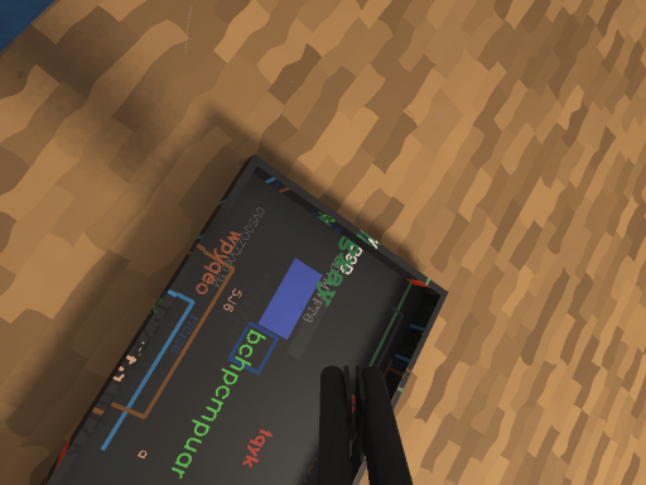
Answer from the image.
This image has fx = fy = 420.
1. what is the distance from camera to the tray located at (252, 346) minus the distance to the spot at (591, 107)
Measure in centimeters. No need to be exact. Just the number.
-10
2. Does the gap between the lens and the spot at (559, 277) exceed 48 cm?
no
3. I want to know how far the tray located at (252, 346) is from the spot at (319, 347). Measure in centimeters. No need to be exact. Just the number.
3
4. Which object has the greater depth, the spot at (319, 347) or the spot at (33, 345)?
spot at (319, 347)
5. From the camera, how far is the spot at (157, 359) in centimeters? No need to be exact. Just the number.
17
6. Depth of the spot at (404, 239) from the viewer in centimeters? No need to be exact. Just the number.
23
